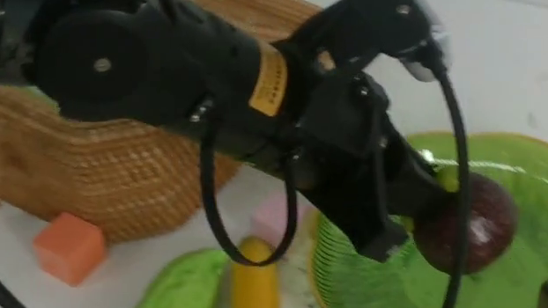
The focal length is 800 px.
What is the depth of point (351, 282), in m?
0.576
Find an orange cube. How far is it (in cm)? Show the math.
Location: (70, 245)
Edges: (46, 271), (92, 225)
Span in the image = √((92 - 46)² + (271 - 225)²) = 65 px
True span ≈ 4.8 cm
Distance = focal length · true span / span in the image = 800 · 4.8 / 65 = 59.1 cm
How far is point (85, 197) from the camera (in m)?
0.589
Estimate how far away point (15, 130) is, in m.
0.579
